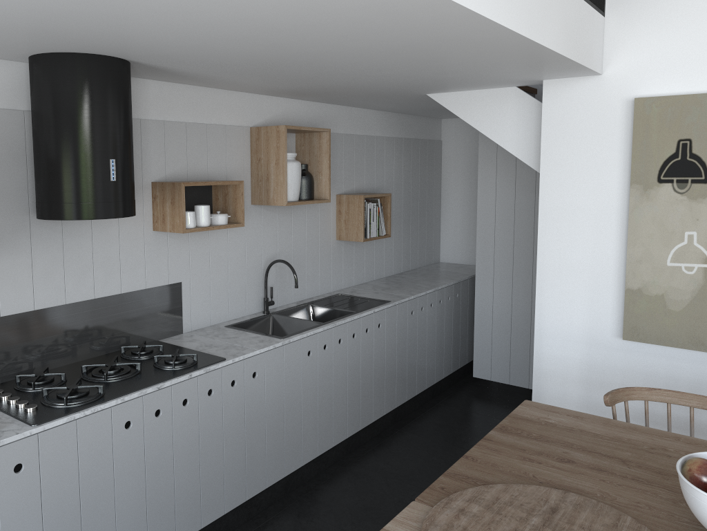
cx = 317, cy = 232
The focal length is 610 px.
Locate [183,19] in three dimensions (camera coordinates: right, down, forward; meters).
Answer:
(-0.43, -0.67, 1.93)

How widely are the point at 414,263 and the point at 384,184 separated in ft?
3.03

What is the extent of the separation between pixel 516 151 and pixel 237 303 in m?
1.93

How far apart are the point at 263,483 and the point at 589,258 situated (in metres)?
2.11

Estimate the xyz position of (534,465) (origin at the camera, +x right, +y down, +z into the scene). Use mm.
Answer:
(680, 730, 1916)

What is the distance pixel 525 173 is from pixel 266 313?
2.24 metres

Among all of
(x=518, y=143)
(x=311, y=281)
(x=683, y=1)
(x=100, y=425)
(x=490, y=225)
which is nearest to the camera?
(x=100, y=425)

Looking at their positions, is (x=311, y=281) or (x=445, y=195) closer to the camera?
(x=311, y=281)

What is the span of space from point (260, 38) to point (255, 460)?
83.7 inches

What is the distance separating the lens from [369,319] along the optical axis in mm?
3993

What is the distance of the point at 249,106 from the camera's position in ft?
12.5

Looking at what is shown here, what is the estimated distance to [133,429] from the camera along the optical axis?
256cm

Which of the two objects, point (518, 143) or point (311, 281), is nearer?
point (518, 143)

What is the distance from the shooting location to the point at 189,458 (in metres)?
2.82

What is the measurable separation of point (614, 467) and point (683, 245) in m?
1.48

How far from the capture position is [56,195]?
99.0 inches

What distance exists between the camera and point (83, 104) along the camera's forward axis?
8.16ft

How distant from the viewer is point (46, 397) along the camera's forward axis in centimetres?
248

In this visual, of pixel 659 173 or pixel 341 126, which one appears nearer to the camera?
pixel 659 173

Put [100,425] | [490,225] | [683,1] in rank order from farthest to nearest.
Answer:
[490,225] → [683,1] → [100,425]

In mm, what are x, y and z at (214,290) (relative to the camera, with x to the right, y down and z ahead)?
(-622, 343, 3657)

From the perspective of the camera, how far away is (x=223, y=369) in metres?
2.96

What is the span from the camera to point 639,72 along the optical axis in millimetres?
3034
